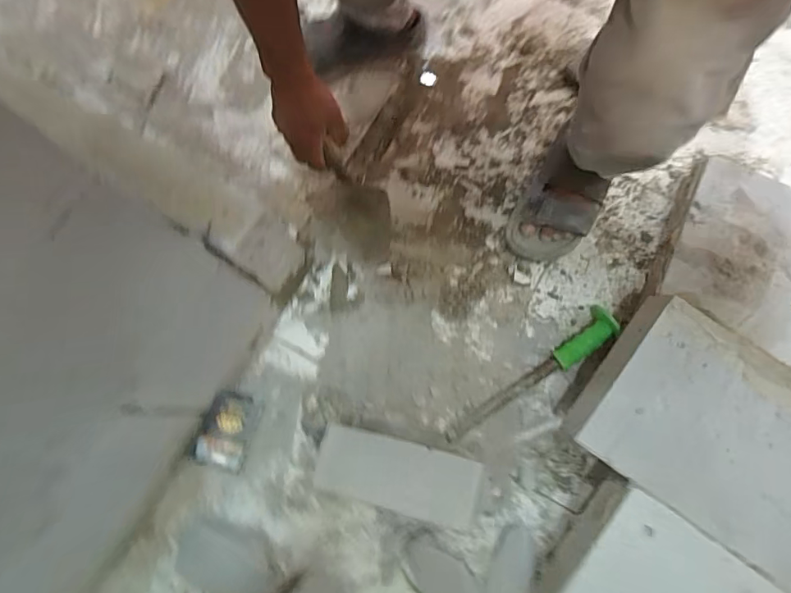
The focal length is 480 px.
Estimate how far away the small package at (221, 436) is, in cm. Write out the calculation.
Opposite edges: (235, 391), (214, 466)
True size across the view: about 10.7 cm
Apparent size = sqrt((235 - 214)^2 + (466 - 391)^2) = 78 px
Distance from the camera = focal length * true size / apparent size = 480 * 10.7 / 78 = 65.8 cm
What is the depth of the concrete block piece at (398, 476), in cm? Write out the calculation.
Opposite edges: (318, 452), (479, 500)
True size across the view: about 22.5 cm
Apparent size = sqrt((479 - 318)^2 + (500 - 452)^2) = 168 px
Distance from the camera = focal length * true size / apparent size = 480 * 22.5 / 168 = 64.3 cm
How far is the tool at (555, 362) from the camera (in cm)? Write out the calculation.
Opposite edges: (451, 442), (609, 311)
True size across the view: about 29.1 cm
Apparent size = sqrt((609 - 451)^2 + (442 - 311)^2) = 205 px
Distance from the camera = focal length * true size / apparent size = 480 * 29.1 / 205 = 68.1 cm
